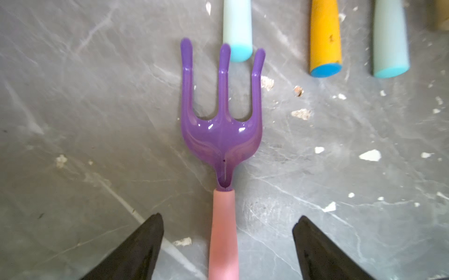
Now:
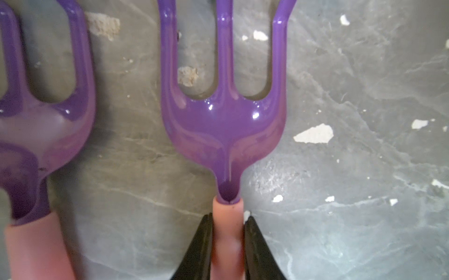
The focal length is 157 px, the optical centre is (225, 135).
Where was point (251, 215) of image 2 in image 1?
[336, 205]
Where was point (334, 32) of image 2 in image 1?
[378, 99]
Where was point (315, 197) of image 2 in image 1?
[372, 196]
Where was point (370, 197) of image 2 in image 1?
[403, 200]
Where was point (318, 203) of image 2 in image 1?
[374, 201]
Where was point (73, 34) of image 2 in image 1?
[251, 86]
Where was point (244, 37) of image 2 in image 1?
[334, 96]
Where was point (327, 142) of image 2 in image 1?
[377, 161]
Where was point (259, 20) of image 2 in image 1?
[341, 88]
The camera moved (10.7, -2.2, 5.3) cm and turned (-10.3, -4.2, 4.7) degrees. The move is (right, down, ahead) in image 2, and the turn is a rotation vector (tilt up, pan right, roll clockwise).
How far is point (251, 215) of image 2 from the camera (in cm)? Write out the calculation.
Match in image 1: (336, 205)
Lens distortion: small, but non-square pixels can throw off triangulation
Depth by eye ≈ 10.2 cm
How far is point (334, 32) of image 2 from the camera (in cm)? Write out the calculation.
Match in image 1: (378, 99)
Lens distortion: small, but non-square pixels can throw off triangulation
Depth by eye ≈ 9.5 cm
